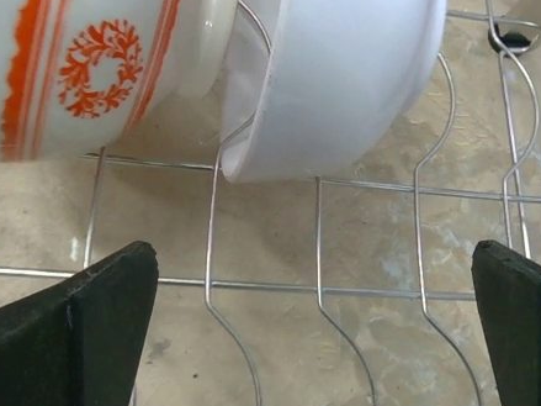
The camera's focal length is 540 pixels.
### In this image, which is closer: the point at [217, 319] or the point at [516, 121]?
point at [217, 319]

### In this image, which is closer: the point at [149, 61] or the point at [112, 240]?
point at [149, 61]

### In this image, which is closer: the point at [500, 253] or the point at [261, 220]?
point at [500, 253]

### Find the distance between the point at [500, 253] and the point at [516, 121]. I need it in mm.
173

